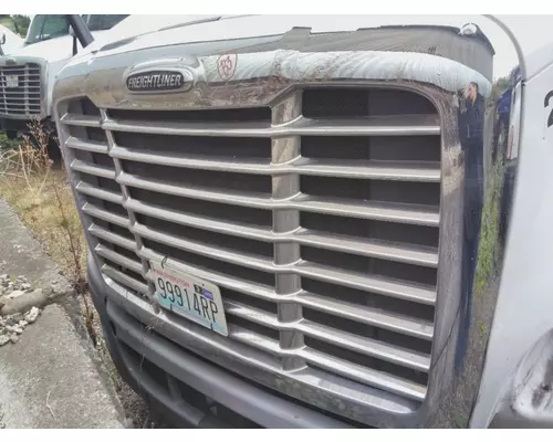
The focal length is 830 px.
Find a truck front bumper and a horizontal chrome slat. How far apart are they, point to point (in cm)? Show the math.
Truck front bumper: at (187, 375), depth: about 255.0 cm
Horizontal chrome slat: at (291, 128), depth: about 200.2 cm
Gap across the image: about 76.4 cm
Depth gap = 255.0 - 200.2 = 54.8 cm
Distance = sqrt(gap across the image^2 + depth gap^2) = sqrt(76.4^2 + 54.8^2) = 94.0 cm
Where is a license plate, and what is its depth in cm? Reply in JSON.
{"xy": [189, 297], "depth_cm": 246.7}
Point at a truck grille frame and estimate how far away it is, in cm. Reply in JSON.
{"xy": [284, 255], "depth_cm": 213.5}
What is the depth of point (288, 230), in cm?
210.5
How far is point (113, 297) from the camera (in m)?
2.891
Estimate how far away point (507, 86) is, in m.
1.839
